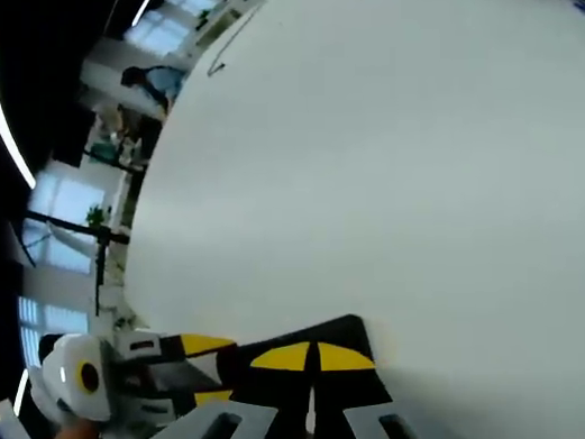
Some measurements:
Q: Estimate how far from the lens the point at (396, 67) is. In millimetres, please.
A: 158 mm
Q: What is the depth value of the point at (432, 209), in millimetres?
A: 118 mm
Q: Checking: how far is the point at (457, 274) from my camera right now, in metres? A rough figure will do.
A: 0.10 m
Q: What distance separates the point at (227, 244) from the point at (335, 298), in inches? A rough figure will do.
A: 6 in
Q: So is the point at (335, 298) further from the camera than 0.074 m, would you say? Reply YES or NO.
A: YES
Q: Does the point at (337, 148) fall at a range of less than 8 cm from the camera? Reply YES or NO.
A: NO
